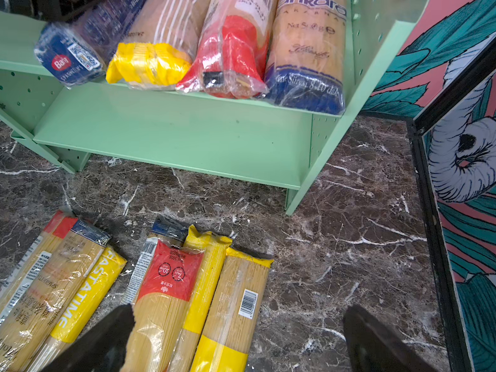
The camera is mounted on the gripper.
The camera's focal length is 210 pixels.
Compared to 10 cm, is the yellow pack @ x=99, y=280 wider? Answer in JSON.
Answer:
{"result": false}
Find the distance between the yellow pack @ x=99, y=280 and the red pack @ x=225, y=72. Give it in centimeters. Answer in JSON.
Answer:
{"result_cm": 39.5}
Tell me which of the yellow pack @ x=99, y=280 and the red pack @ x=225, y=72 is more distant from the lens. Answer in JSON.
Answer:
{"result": "yellow pack"}
